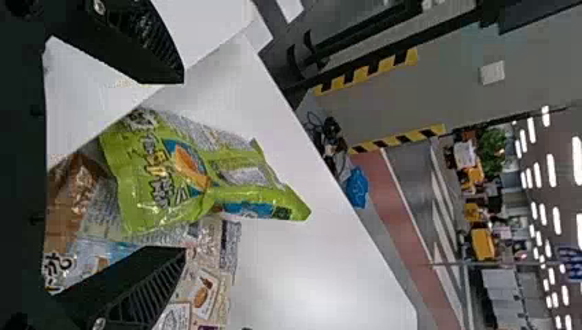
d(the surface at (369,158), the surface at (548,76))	1.3 metres
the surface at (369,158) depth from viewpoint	2.7 metres
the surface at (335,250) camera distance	0.7 metres
